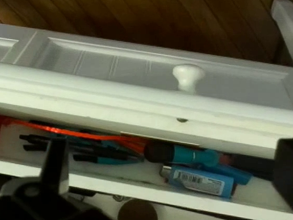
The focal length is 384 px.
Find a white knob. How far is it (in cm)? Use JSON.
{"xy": [188, 76], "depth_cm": 33.8}
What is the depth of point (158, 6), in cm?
117.3
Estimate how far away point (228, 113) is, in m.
0.320
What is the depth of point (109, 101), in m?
0.331
